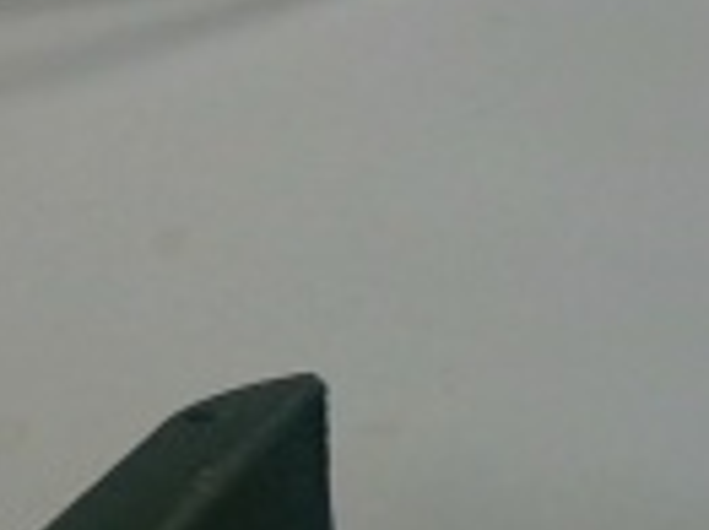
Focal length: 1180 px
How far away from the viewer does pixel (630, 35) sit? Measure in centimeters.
Approximately 23.2 cm.
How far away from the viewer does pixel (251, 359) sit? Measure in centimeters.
Approximately 19.6 cm.
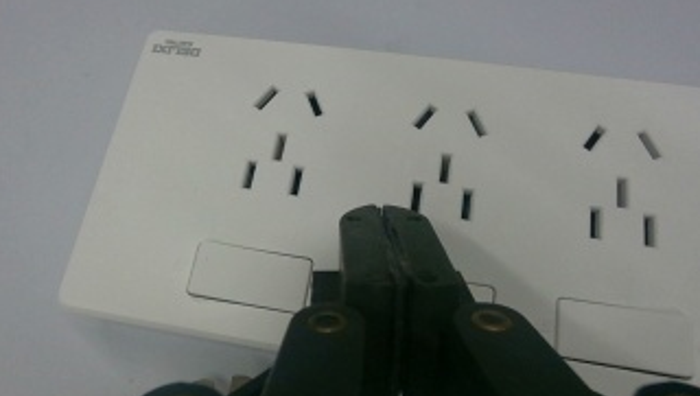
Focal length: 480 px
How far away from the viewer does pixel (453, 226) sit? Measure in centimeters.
Approximately 11.8 cm.
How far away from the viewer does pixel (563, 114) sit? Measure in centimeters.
Approximately 12.8 cm.
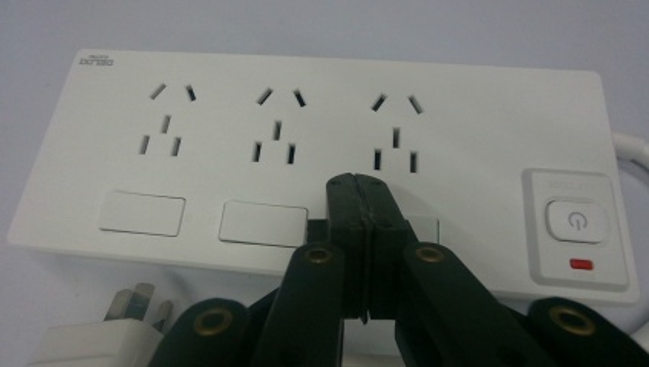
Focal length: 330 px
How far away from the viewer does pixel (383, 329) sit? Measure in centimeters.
Approximately 12.1 cm.
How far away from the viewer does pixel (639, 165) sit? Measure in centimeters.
Approximately 13.7 cm.
